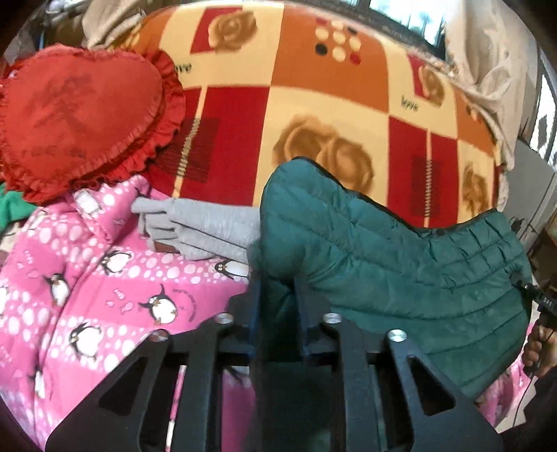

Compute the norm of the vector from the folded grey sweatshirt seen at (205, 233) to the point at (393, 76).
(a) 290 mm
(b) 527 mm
b
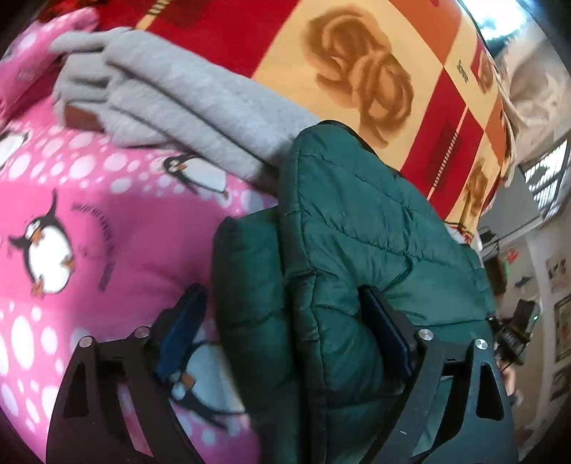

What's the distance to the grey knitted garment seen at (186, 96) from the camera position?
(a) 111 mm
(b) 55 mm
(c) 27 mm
a
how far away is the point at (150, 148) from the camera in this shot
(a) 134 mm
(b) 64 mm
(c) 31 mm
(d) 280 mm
a
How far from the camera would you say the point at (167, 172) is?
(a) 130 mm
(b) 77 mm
a
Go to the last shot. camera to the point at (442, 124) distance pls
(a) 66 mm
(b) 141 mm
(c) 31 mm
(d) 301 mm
d
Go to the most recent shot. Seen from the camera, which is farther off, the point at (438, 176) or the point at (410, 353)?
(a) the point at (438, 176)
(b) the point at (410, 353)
a
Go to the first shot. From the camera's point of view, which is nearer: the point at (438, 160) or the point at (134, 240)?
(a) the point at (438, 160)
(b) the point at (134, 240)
b
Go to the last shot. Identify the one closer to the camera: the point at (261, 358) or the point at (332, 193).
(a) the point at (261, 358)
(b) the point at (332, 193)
a
